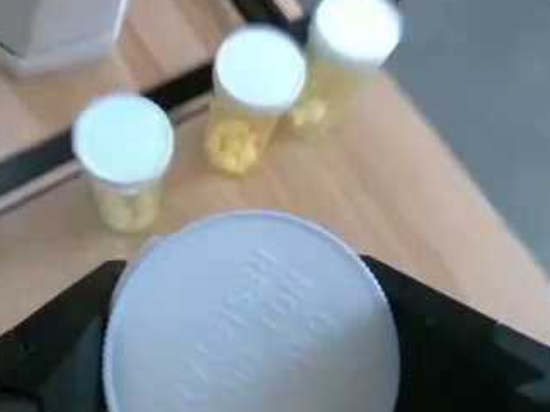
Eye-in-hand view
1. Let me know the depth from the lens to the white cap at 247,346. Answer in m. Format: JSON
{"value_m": 0.081}
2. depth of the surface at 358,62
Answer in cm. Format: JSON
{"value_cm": 16.9}
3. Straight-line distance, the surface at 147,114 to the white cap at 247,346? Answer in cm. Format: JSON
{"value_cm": 8.5}
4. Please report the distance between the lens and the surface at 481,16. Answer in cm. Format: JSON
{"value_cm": 154.5}
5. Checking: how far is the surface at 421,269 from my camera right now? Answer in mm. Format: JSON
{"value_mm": 216}
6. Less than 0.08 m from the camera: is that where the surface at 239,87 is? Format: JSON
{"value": false}
